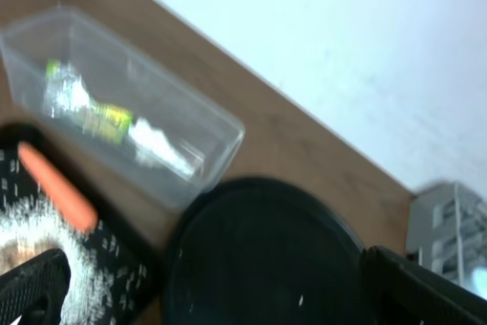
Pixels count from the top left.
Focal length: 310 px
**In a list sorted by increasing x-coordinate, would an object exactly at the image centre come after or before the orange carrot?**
After

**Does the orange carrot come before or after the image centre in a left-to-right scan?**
Before

